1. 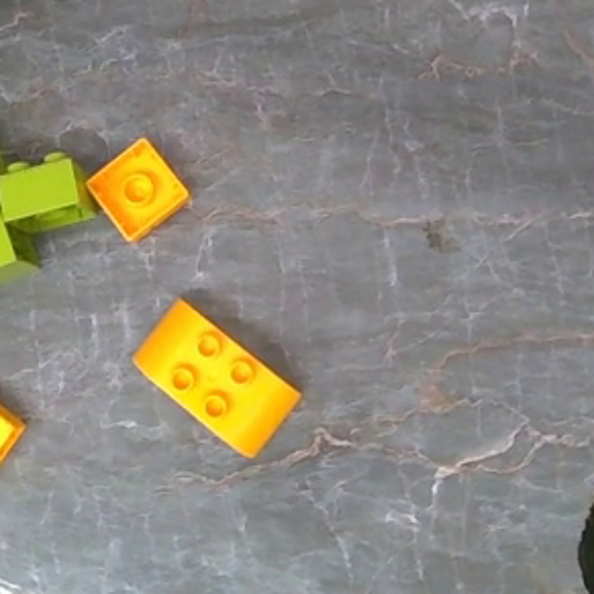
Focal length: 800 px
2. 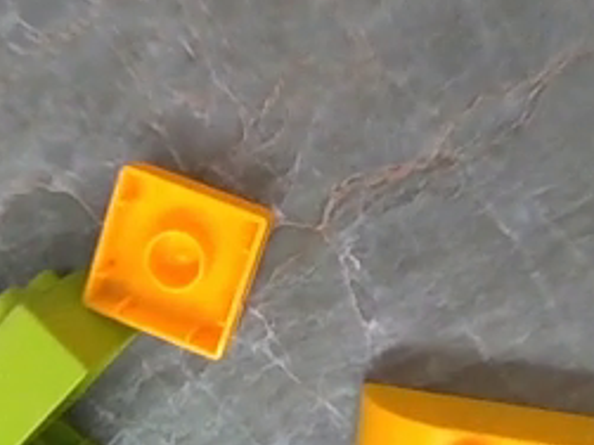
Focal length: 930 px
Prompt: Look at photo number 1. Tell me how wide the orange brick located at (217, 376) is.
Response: around 1.3 in

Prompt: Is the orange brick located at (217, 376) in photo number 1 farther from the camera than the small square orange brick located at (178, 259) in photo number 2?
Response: yep

